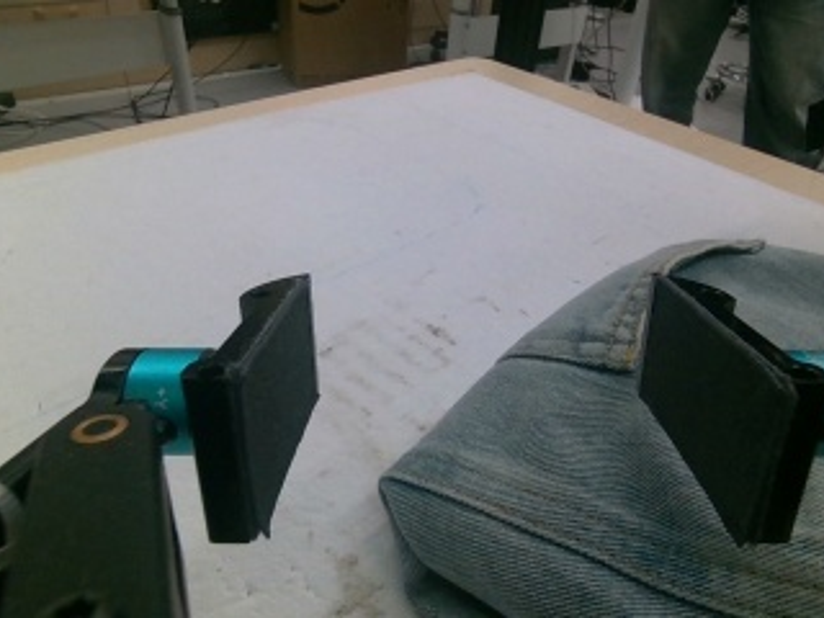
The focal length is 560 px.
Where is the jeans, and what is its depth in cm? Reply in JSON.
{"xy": [673, 32], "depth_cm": 132.9}
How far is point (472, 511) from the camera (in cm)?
14.0
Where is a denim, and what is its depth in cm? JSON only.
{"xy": [557, 521], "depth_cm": 13.2}
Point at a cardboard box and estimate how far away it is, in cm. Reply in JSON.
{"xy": [341, 34], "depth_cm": 242.2}
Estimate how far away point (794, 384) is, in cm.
6.9
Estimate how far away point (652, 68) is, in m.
1.408
